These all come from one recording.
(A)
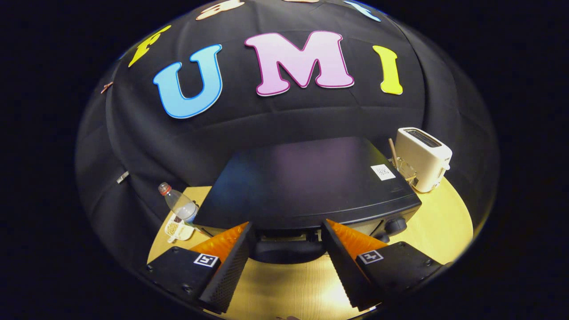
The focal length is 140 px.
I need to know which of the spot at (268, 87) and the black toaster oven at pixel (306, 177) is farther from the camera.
It would be the spot at (268, 87).
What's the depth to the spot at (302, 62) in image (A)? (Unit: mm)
368 mm, roughly.
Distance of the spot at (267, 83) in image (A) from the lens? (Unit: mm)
That's 413 mm.
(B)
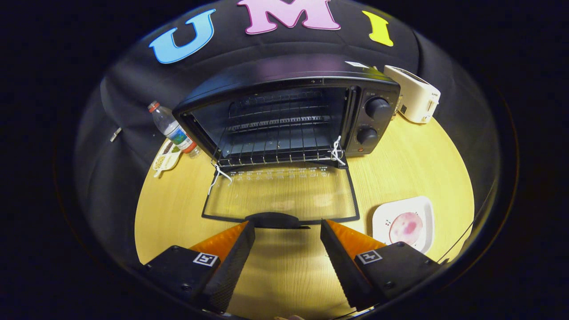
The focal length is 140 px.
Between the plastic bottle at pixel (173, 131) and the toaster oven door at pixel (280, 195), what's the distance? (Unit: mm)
Around 318 mm, point to point.
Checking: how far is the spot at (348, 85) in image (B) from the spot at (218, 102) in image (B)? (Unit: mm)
Around 161 mm.
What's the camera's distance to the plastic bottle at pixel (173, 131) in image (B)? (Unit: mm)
264 mm, roughly.
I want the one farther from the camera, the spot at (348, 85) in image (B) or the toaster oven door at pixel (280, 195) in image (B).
Looks like the toaster oven door at pixel (280, 195) in image (B).
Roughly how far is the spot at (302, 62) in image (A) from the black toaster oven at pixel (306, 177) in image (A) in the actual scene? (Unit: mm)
Around 445 mm, point to point.
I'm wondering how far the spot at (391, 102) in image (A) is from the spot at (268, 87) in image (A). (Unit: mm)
~532 mm
